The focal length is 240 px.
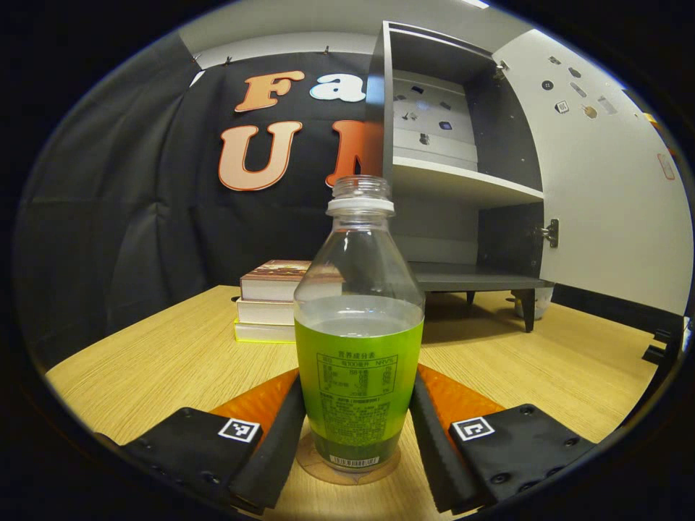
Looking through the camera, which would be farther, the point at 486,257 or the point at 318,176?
the point at 318,176

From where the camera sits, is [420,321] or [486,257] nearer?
[420,321]

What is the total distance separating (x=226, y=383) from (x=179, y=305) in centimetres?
38.4

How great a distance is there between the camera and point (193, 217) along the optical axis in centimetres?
76.5

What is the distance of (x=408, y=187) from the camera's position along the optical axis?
0.471m

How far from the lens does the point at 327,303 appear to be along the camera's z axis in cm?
9.2

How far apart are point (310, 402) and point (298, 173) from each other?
2.596 feet

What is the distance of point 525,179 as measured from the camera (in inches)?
16.33

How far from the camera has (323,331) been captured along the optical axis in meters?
0.088

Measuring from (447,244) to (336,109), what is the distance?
0.702 metres

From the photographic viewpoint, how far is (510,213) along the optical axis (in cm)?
47.9

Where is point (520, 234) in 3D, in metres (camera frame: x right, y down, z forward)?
(0.420, -0.073, 0.444)

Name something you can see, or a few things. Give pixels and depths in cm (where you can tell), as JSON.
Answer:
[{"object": "bottle", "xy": [358, 325], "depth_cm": 8.6}, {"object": "round coaster", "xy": [349, 477]}, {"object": "cabinet", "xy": [452, 188], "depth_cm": 42.2}, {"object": "wooden counter", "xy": [169, 354], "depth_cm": 25.6}]

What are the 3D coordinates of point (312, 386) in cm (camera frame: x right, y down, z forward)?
(-1.7, 6.9, 9.5)

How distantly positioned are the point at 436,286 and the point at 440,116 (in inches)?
27.94

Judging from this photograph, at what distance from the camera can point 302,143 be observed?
2.372ft

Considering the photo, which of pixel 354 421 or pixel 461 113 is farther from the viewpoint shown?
pixel 461 113

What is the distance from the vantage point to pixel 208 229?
2.527ft
